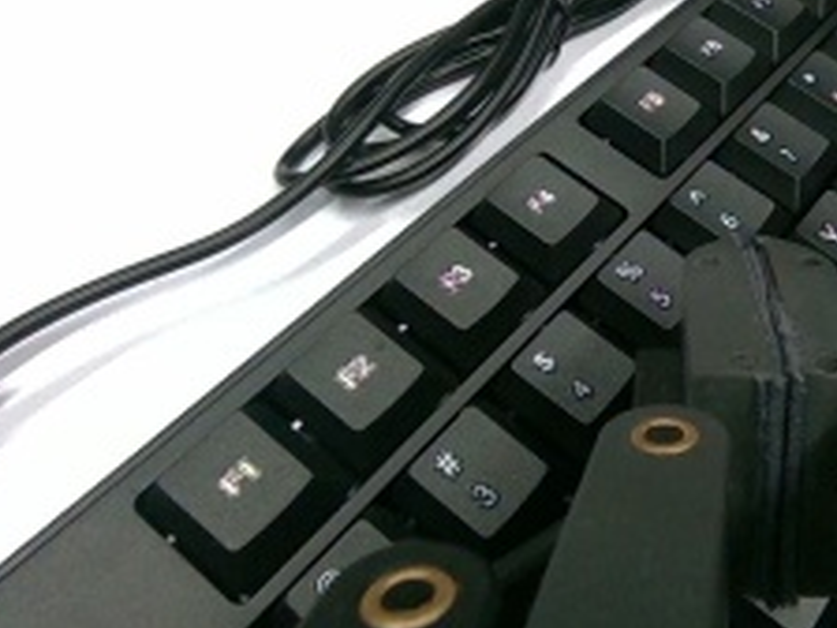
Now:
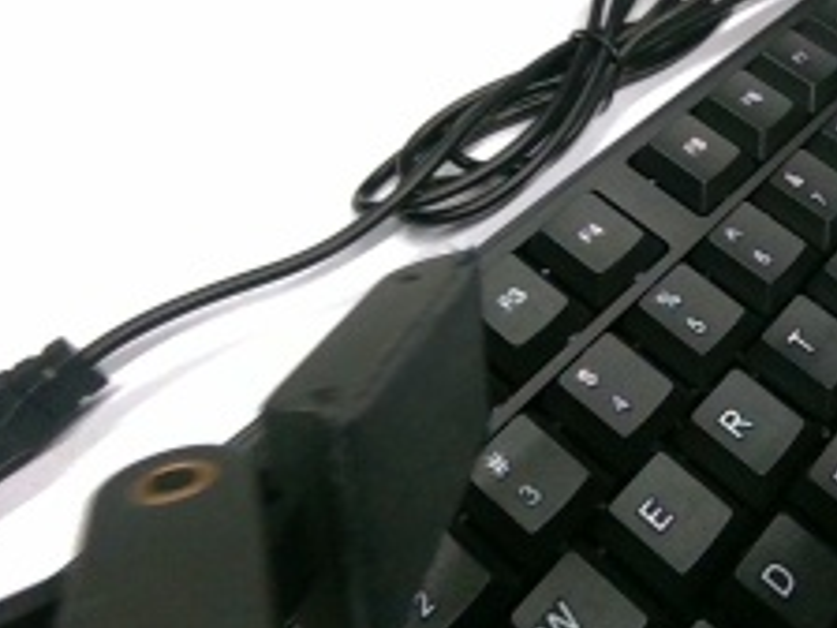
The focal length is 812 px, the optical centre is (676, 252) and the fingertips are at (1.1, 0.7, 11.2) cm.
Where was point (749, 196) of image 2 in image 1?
[712, 154]
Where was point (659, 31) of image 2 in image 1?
out of view
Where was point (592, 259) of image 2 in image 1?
[543, 229]
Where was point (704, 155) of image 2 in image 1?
[661, 110]
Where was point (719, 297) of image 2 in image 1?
[684, 266]
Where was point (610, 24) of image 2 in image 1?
out of view
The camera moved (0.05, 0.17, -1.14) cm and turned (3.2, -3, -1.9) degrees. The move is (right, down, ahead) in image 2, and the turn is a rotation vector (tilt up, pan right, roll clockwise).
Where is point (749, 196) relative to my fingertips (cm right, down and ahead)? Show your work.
Match in image 1: (712, 154)
Lens distortion: small
With the camera's turn undone = (712, 154) rotated by (-3.2, 3, 1.9) degrees = (757, 201)
Shift in x = 757 - 749 = 8 px, too small to triangulate
Estimated depth ≈ 15.4 cm
Right of the camera = (x - centre x) · depth / focal length = (749 - 676) · 15.4 / 812 = 1.4 cm
Down from the camera = (y - centre y) · depth / focal length = (196 - 252) · 15.4 / 812 = -1.1 cm
Offset = (right, down, depth) - fingertips = (1.4, -1.1, 15.4) - (1.1, 0.7, 11.2) = (0.3, -1.8, 4.2) cm
Between the fingers? no
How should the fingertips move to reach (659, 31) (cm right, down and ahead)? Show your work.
Match in image 1: out of view, so can't triangulate
Estimated depth ≈ 19.2 cm
Right of the camera = (x - centre x) · depth / focal length = (659 - 676) · 19.2 / 812 = -0.4 cm
Down from the camera = (y - centre y) · depth / focal length = (31 - 252) · 19.2 / 812 = -5.2 cm
Offset = (right, down, depth) - fingertips = (-0.4, -5.2, 19.2) - (1.1, 0.7, 11.2) = (-1.5, -5.9, 8.0) cm
Between the fingers? no
